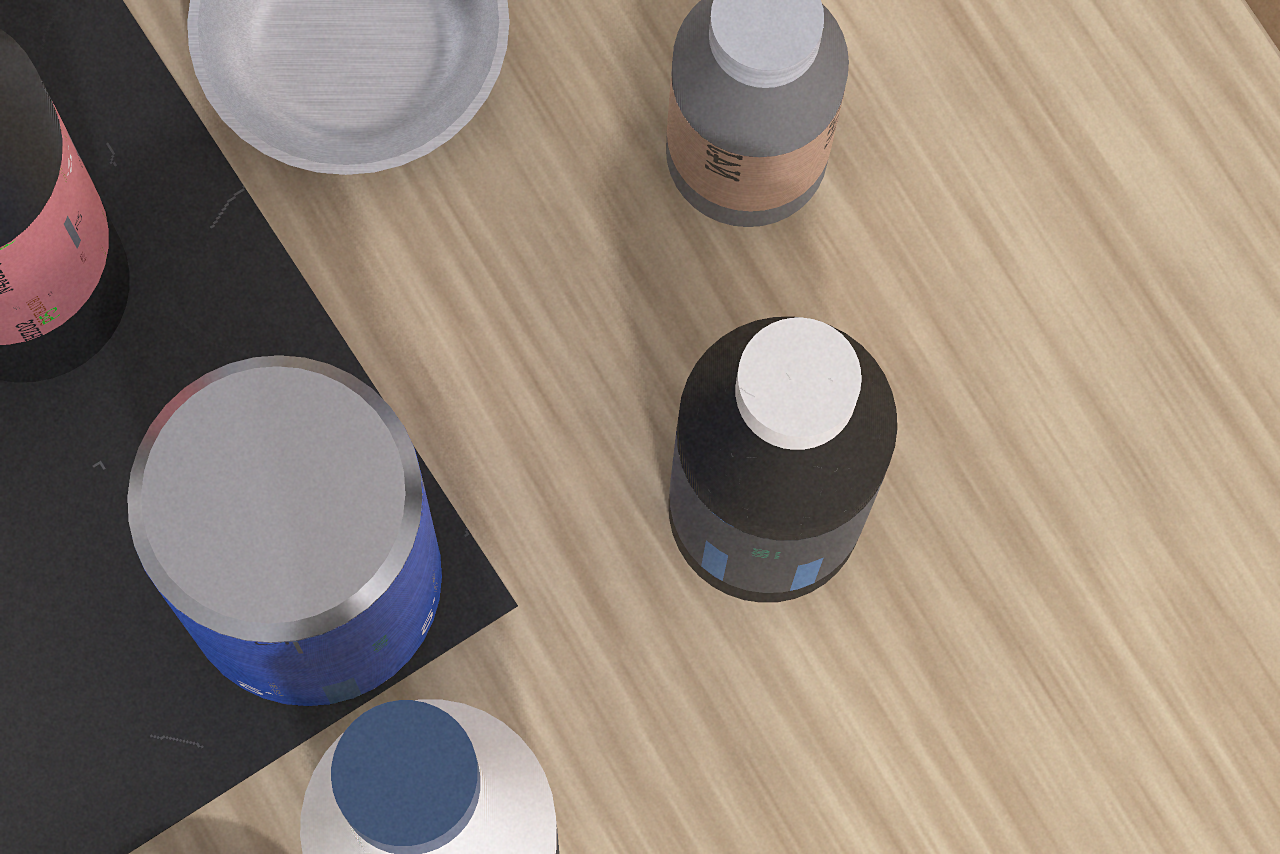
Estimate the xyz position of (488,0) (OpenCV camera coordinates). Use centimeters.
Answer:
(-4.5, -12.6, 88.2)

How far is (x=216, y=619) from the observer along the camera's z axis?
73.8cm

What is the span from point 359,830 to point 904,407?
0.31 meters

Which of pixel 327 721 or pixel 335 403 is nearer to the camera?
pixel 335 403

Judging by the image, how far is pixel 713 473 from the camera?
0.75 m

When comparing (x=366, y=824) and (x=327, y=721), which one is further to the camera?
(x=327, y=721)

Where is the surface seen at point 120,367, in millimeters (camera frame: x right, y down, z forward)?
(-151, -17, 866)

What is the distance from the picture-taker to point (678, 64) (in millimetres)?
813

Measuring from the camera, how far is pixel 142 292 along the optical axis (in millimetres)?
872

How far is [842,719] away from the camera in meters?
0.84

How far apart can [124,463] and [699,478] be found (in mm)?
192

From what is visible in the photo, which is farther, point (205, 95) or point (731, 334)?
point (205, 95)

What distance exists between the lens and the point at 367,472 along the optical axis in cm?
74.6

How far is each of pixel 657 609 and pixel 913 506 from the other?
0.08 meters

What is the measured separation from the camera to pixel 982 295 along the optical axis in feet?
2.88

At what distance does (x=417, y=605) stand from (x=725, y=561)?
8.5 centimetres

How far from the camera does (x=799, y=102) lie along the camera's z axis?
0.80m

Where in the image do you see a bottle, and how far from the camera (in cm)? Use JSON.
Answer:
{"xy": [778, 457], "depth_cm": 73.7}
